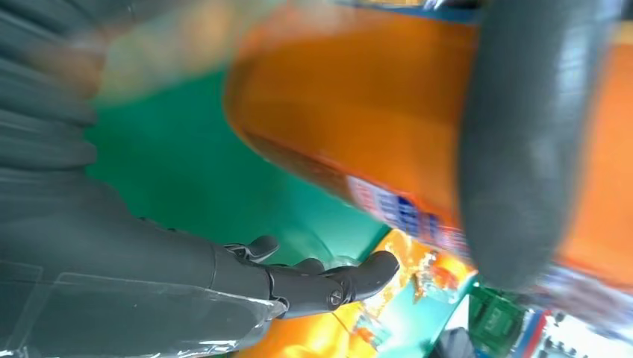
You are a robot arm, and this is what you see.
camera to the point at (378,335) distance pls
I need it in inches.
Approx. 16.1 in
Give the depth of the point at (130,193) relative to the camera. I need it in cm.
Approx. 20.3 cm
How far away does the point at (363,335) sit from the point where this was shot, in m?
Approx. 0.391 m
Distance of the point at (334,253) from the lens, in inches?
Approx. 15.0 in
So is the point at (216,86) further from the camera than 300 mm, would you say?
No
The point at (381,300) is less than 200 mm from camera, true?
No
